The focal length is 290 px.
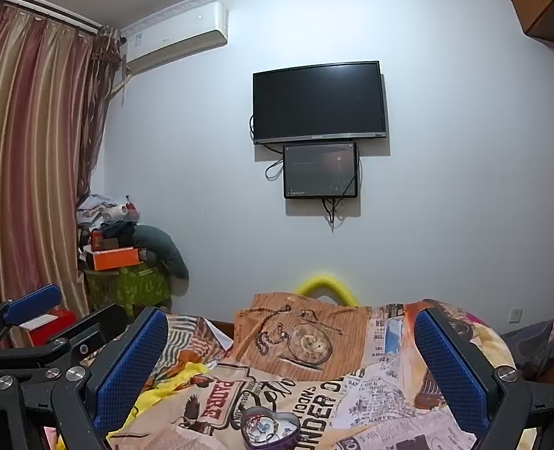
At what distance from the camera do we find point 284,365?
2.323ft

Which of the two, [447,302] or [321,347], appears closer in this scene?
[321,347]

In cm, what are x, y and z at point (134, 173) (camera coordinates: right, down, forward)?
(-106.8, -38.4, 200.5)

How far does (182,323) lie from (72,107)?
176.7cm

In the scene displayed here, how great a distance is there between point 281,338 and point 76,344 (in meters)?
0.723

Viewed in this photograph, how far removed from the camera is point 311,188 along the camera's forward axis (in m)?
1.554

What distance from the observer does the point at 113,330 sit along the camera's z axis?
0.447 feet

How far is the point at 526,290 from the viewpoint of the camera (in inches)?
50.04

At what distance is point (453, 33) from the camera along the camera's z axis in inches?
49.80

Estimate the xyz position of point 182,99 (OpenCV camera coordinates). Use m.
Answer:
(-0.658, -0.863, 1.834)

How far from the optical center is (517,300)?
4.250ft

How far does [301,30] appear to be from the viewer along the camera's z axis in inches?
60.88

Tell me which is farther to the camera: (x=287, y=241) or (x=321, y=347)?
(x=287, y=241)

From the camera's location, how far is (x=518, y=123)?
1.208m

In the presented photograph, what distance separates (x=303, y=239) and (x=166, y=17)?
6.575 ft

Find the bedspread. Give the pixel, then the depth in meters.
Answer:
[346, 391], 0.518 meters

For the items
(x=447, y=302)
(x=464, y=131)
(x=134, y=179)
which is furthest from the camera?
(x=134, y=179)

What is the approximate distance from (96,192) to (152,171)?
1.934 ft
